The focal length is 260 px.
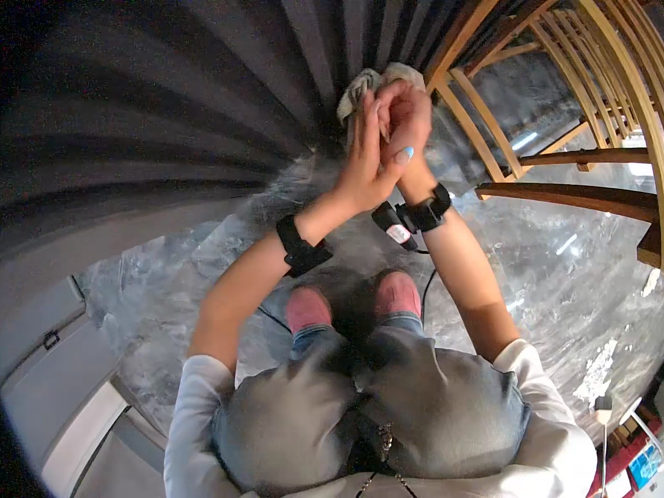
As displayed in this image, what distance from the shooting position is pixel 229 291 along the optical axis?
277 mm

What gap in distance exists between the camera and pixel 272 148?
48.9cm

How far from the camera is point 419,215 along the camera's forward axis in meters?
0.293

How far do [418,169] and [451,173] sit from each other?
264mm

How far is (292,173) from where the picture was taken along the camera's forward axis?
1.649 ft

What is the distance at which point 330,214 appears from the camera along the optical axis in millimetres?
304

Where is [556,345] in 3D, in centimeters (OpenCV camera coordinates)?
(71.4, 31.0, 54.0)

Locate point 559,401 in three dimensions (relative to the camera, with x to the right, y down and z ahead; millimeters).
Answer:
(215, 148, 139)

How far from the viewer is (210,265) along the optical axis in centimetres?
56.7

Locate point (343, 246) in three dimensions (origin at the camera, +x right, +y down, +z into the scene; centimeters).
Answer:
(2.3, -0.5, 52.0)

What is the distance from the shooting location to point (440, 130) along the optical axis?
0.442 meters

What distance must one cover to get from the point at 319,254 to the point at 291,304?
219mm

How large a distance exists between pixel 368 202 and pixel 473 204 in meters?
0.325

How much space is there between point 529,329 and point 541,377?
492 millimetres

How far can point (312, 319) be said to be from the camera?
0.510m

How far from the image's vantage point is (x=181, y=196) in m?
0.529
